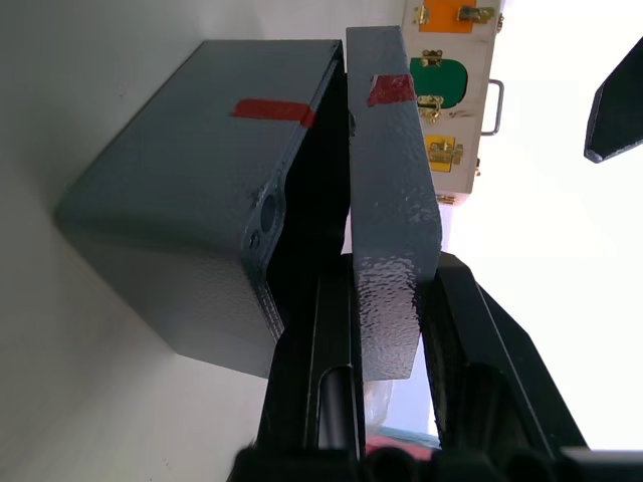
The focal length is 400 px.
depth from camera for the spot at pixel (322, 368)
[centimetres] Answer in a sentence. The camera sees the spot at pixel (322, 368) at a depth of 6.3 cm.
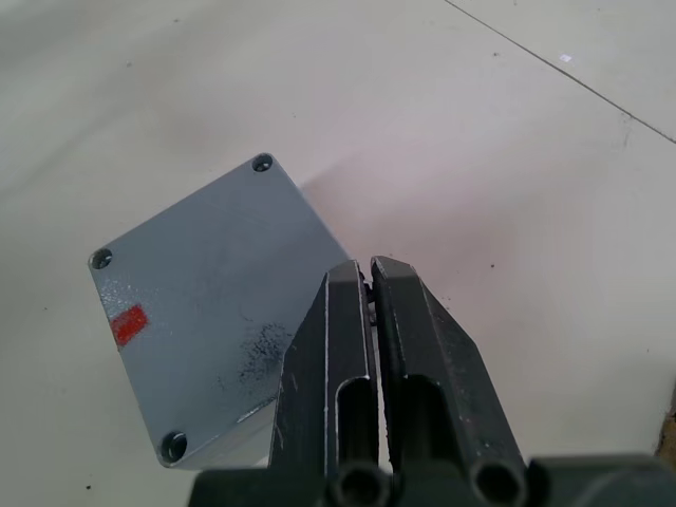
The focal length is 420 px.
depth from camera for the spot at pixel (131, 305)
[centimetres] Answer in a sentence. The camera sees the spot at pixel (131, 305) at a depth of 12.1 cm.
